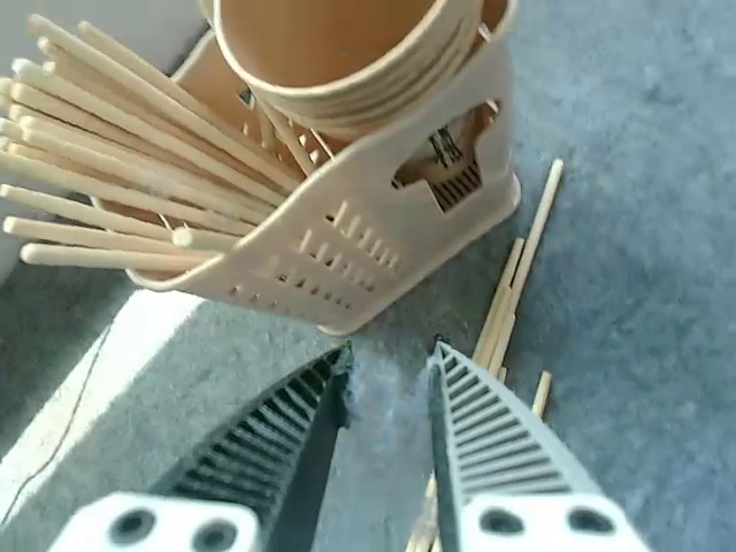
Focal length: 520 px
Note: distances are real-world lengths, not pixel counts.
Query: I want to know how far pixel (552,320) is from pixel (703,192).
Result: 0.100 metres
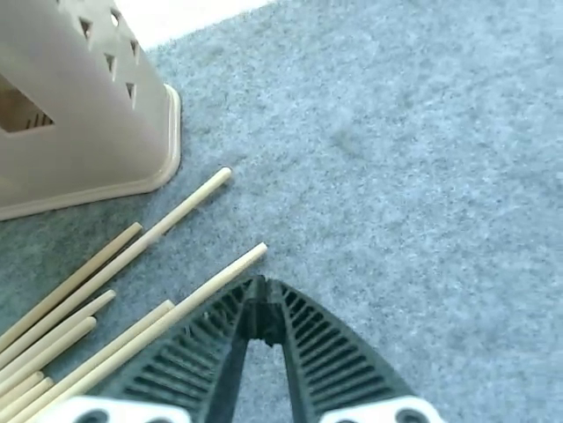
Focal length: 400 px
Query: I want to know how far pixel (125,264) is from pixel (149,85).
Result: 0.089 metres
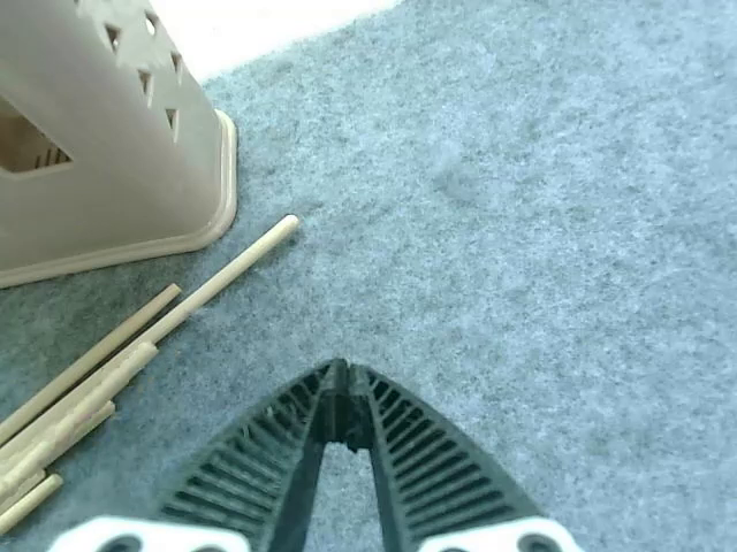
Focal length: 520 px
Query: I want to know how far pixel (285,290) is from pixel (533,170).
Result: 0.105 metres
